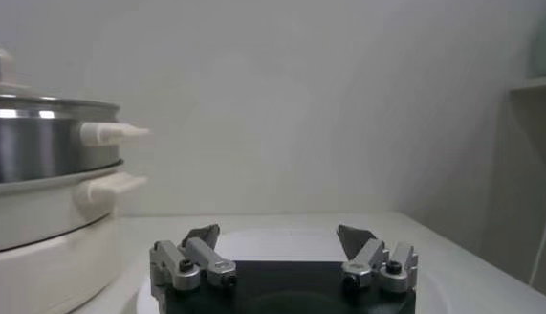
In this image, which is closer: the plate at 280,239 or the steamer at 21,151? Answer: The steamer.
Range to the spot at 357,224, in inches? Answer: Approximately 24.4 in.
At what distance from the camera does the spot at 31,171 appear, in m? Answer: Approximately 0.271 m.
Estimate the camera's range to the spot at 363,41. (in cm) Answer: Approximately 66.4 cm.
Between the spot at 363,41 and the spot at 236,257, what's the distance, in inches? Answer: Approximately 19.8 in.
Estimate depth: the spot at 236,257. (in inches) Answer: Approximately 17.4 in.
